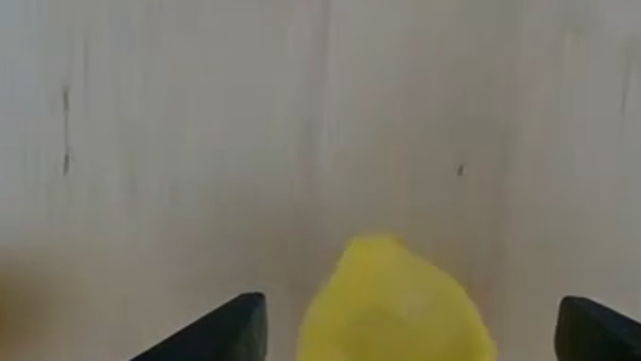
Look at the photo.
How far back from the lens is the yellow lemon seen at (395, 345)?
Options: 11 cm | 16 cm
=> 11 cm
